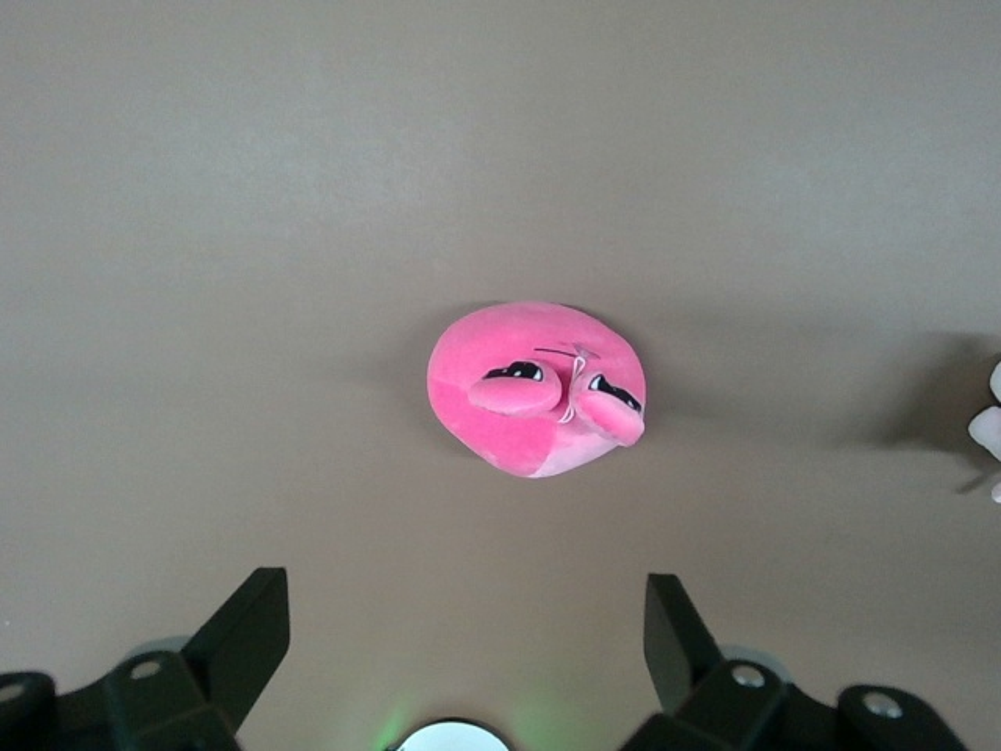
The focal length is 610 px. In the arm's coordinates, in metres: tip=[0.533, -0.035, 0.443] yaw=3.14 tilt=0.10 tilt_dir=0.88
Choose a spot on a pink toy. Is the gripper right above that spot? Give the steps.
Pink toy: pixel (537, 384)
Spot straight below the gripper: (512, 414)
Offset right in the image ~ 0.016 m
Offset up in the image ~ 0.021 m
Image right, in the arm's axes = (cos(yaw), sin(yaw)) = (cos(3.14), sin(3.14)) = (-1.000, 0.002)
Image up, in the arm's axes = (-sin(yaw), cos(yaw)) = (-0.002, -1.000)
Move = offset right * image right + offset up * image up = 0.016 * (-1.000, 0.002) + 0.021 * (-0.002, -1.000) = (-0.016, -0.021) m
Goal = tip + move = (0.533, -0.035) + (-0.016, -0.021) = (0.517, -0.056) m
Distance to move = sqrt((-0.016)**2 + (-0.021)**2) = 0.026 m
Lined up (within 0.02 m)? 0.026 >= 0.02, so no
